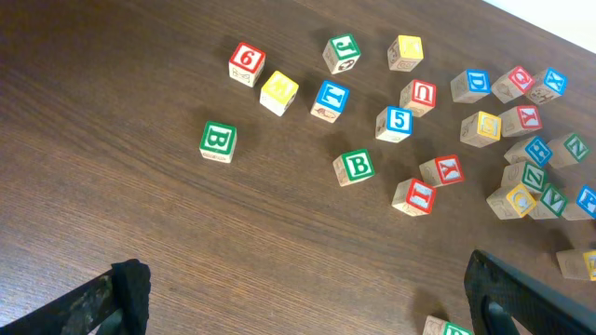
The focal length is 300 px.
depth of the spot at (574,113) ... 42.9cm
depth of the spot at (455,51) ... 41.9cm
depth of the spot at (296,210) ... 32.5cm
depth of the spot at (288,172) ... 33.4cm
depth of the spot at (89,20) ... 33.8cm
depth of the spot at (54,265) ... 27.3cm
